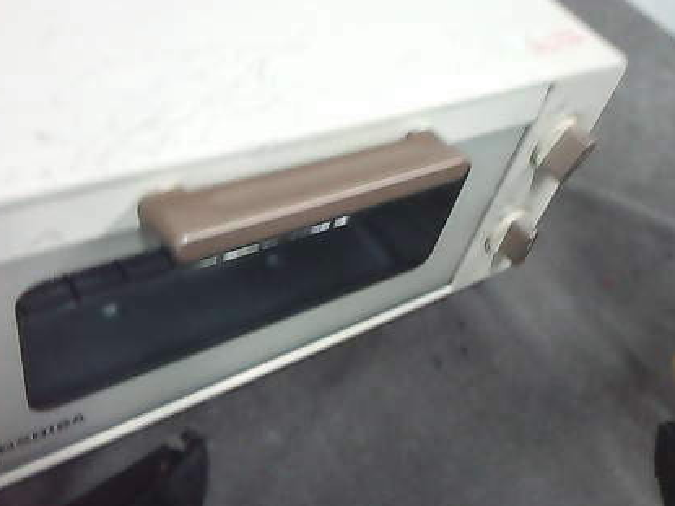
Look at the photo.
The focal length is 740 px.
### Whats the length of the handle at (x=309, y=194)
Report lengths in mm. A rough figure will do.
135 millimetres.

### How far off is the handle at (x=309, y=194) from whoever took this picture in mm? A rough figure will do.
275 millimetres.

